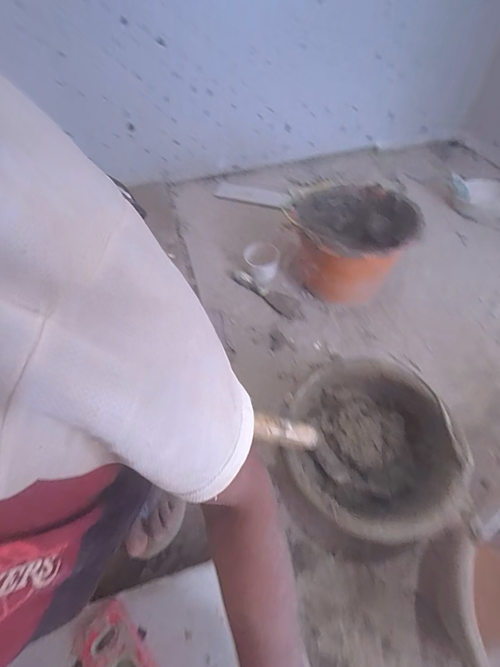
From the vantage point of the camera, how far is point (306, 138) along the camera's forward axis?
44.50 inches

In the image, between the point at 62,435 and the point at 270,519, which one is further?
the point at 270,519

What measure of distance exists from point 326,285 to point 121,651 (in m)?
0.72

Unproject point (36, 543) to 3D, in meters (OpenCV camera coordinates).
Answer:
(-0.118, 0.116, 0.183)

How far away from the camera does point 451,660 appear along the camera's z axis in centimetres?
44.8

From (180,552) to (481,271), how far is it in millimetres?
945

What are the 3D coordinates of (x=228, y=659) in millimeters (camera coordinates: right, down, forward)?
(-26, 403, 408)

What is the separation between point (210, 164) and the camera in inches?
45.35

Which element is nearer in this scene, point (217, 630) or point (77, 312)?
point (77, 312)

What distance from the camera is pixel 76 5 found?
0.75m

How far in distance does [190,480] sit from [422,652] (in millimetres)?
486

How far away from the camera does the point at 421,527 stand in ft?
1.30

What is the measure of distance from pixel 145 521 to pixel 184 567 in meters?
0.09

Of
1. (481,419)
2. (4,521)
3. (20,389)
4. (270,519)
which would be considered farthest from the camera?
(481,419)

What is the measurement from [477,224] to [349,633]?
1030 mm

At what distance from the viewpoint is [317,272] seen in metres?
0.77

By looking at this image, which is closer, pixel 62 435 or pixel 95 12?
pixel 62 435

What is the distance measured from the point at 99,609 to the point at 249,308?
619 mm

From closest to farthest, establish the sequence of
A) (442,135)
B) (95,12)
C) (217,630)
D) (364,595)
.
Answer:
(217,630)
(364,595)
(95,12)
(442,135)

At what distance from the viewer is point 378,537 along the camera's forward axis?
0.39 metres

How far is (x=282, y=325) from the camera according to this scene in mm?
786

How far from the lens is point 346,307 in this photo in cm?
80.0

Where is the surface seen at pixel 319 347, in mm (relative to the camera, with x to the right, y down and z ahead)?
(155, 32, 741)
